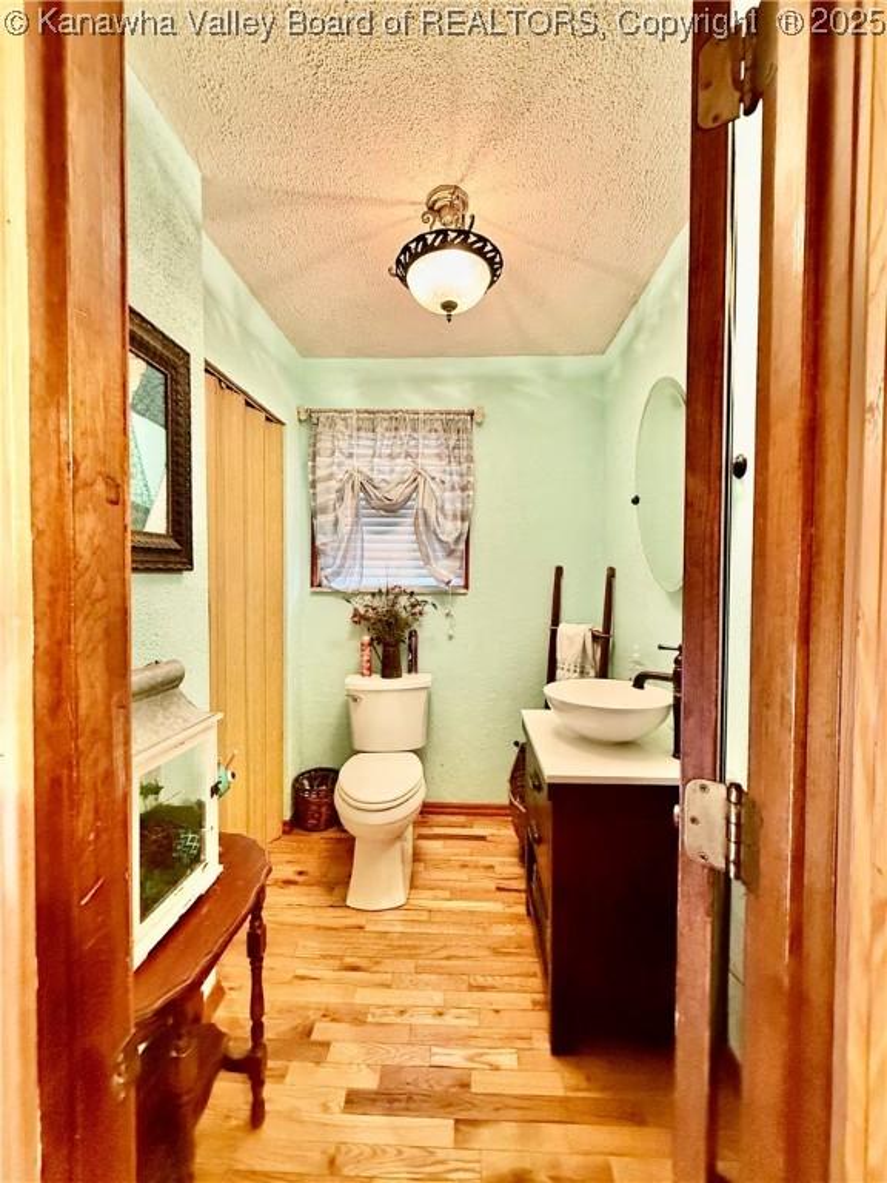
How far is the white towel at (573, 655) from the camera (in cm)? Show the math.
Edge pixels: (576, 623), (576, 678)
Physical span ≈ 27.0 cm
Apparent span = 678 - 623 = 55 px
Focal length ≈ 490 px
Depth = focal length · physical span / apparent span = 490 · 27.0 / 55 = 240.5 cm
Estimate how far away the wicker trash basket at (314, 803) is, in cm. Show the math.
Edge pixels: (314, 767), (314, 832)
Physical span ≈ 33.3 cm
Apparent span = 832 - 767 = 65 px
Depth = focal length · physical span / apparent span = 490 · 33.3 / 65 = 251.0 cm
